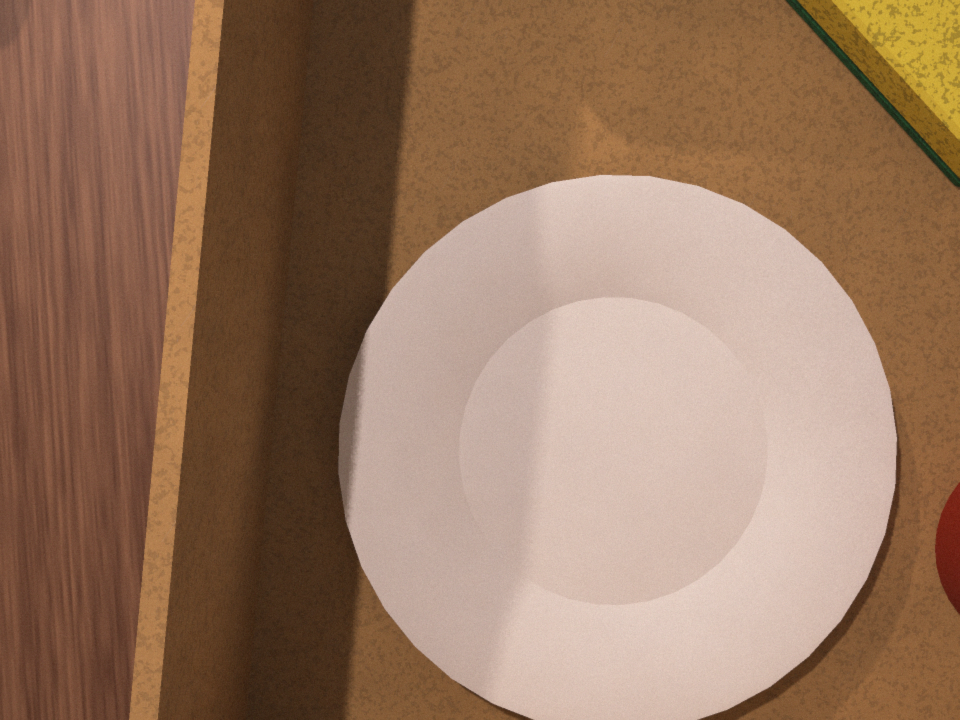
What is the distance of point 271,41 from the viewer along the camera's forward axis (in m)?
0.314

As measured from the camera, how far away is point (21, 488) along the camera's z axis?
382mm

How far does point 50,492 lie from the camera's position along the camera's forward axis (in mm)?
382

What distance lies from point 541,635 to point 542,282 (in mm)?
127

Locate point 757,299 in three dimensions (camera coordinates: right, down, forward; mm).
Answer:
(99, -22, 366)

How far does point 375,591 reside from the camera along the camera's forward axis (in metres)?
0.364

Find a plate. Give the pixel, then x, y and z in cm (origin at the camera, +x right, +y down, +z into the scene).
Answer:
[617,452], at (5.0, 3.4, 37.4)

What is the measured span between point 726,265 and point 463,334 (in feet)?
0.317

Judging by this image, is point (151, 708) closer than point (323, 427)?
Yes

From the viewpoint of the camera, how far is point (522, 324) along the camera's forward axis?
373 mm

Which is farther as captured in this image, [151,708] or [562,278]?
[562,278]

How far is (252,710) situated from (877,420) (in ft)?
0.820

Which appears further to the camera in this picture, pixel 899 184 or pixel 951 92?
pixel 899 184

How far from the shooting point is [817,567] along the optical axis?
0.367m

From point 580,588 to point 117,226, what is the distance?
216 millimetres

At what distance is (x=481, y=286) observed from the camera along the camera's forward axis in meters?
0.366

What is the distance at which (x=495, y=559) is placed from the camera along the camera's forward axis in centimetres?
37.4

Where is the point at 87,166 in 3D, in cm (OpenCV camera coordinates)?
(-14.4, -7.1, 37.9)
